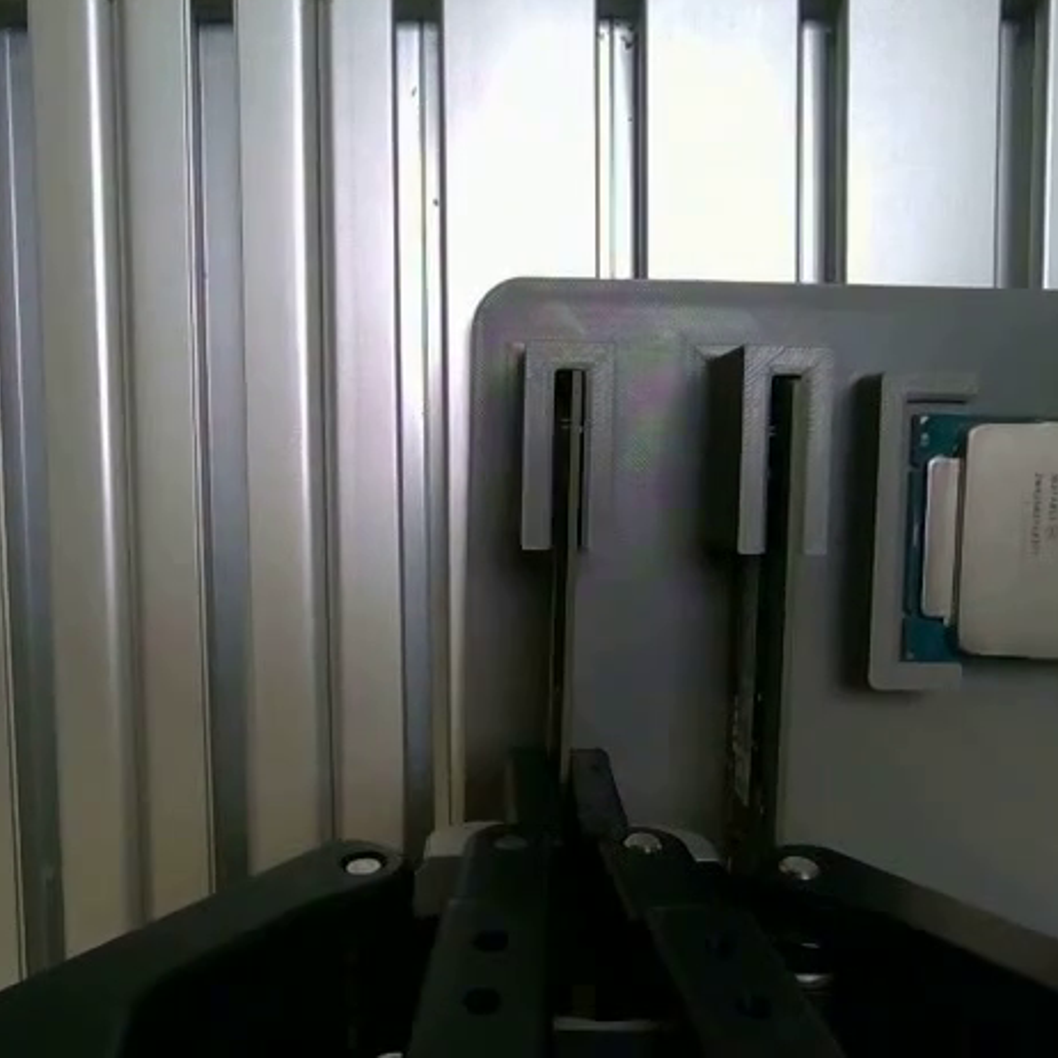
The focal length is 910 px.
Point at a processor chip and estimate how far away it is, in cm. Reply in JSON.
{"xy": [1052, 530], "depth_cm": 15.9}
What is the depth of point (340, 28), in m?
0.174
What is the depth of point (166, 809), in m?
0.182
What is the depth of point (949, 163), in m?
0.176
